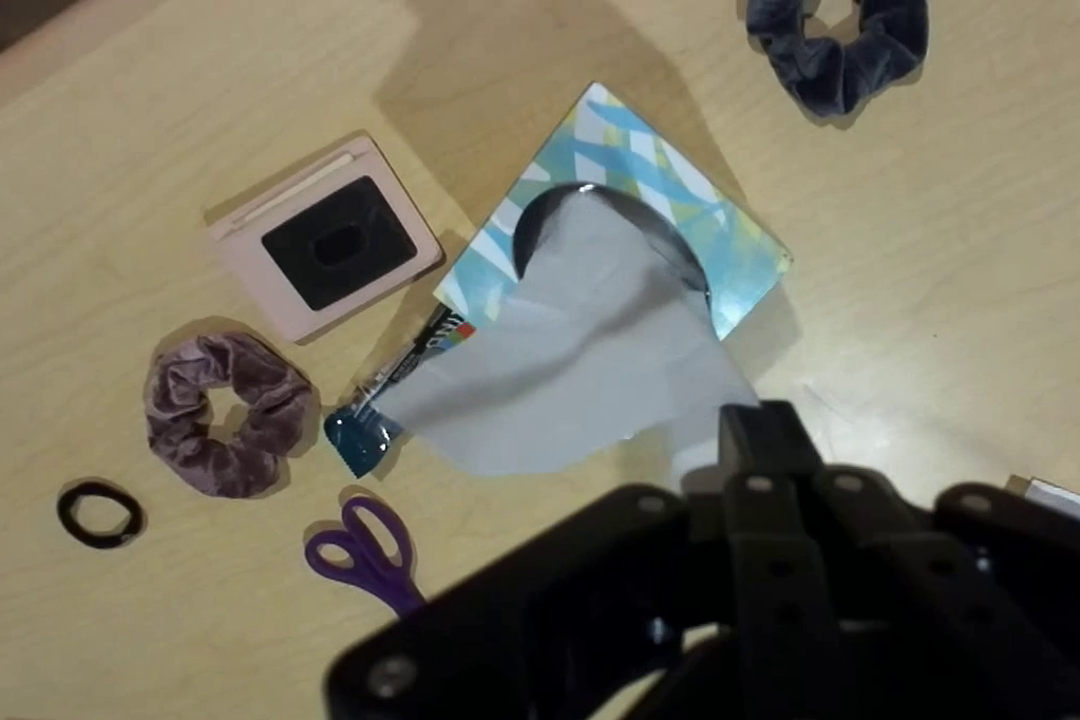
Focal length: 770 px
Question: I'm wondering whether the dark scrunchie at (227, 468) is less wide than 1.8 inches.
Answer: no

